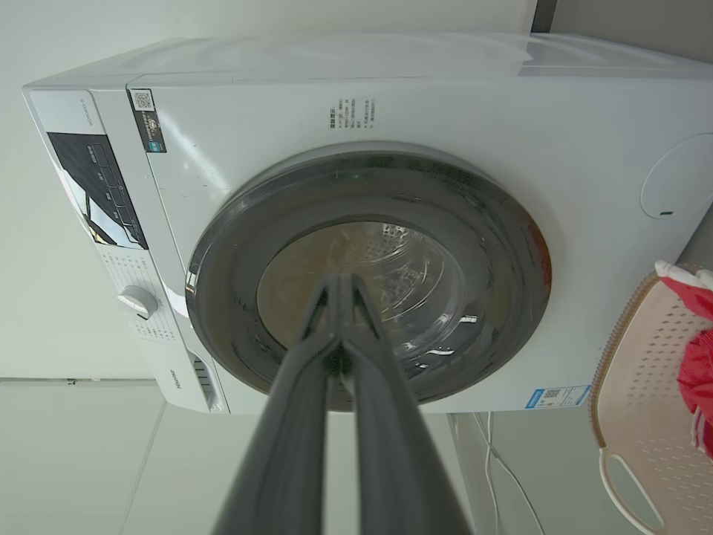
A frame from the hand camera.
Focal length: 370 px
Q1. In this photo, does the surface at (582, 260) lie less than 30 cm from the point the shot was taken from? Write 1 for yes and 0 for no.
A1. 0

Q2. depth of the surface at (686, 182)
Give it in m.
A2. About 0.457 m.

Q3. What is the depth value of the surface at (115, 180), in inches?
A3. About 16.3 in.

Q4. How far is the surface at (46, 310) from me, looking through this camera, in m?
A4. About 1.357 m.

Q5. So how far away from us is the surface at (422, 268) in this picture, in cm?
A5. About 56.5 cm.

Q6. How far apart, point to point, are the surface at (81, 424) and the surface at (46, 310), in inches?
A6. About 20.1 in.

